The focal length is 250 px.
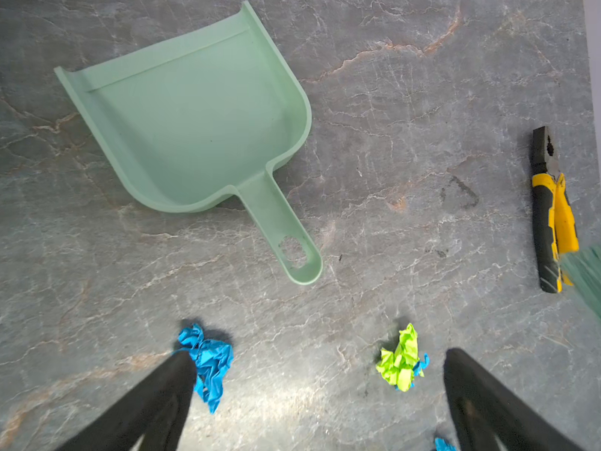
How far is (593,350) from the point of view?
295mm

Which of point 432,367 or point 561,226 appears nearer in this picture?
point 432,367

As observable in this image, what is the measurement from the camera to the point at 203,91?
206 millimetres

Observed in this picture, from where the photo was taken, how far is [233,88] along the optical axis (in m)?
0.21

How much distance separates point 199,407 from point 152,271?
0.10m

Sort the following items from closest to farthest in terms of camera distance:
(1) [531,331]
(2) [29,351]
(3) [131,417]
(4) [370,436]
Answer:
(3) [131,417] < (2) [29,351] < (4) [370,436] < (1) [531,331]

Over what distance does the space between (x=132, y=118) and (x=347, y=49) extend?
193 mm

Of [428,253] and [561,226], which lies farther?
[561,226]

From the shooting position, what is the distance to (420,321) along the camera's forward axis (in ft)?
0.79

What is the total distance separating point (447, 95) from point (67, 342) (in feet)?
1.25

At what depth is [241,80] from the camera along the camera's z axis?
0.21 metres

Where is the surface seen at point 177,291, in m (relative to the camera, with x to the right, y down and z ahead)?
(-0.091, 0.046, 0.196)

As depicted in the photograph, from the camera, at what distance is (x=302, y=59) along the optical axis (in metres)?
0.23

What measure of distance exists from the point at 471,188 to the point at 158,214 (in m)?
0.30

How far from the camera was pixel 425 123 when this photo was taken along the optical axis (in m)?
0.25

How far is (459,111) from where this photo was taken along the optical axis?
264mm

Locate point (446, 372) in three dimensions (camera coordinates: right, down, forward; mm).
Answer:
(53, 49, 90)

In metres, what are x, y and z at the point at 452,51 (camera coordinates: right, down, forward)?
(0.166, -0.178, 0.265)

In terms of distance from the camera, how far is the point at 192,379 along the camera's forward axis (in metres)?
0.09

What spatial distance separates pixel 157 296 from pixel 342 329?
0.492 ft

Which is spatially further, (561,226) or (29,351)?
(561,226)

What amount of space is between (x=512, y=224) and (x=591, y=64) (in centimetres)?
26.1

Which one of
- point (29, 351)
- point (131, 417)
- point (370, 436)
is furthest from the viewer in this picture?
point (370, 436)
